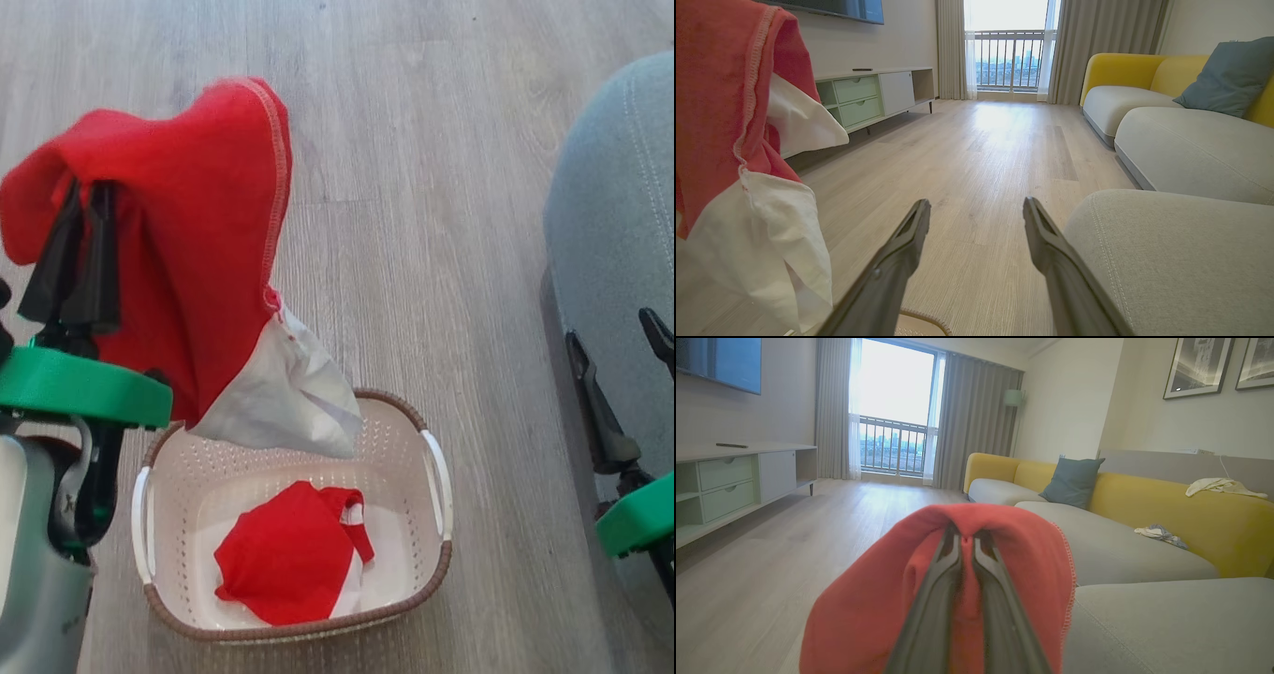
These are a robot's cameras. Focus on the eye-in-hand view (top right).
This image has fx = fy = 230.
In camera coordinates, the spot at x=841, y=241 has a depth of 2.7 feet.
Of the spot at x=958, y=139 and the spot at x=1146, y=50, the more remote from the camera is the spot at x=1146, y=50.
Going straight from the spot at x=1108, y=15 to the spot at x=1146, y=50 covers 2.1 feet.
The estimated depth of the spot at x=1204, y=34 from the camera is 6.5 feet.
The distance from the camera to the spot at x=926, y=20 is 9.7 feet.
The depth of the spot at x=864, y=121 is 5.4 feet.
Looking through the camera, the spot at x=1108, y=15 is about 9.3 feet away.
